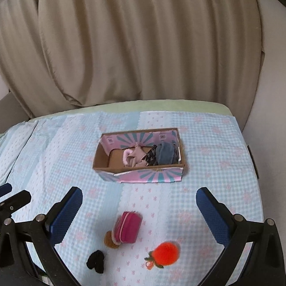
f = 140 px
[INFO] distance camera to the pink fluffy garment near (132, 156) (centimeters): 49.1
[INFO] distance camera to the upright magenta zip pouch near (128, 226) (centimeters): 32.7
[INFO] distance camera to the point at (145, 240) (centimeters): 34.1
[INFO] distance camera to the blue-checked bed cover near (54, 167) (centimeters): 58.9
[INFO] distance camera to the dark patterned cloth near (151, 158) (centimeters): 50.0
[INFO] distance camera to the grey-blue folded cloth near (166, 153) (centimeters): 46.9
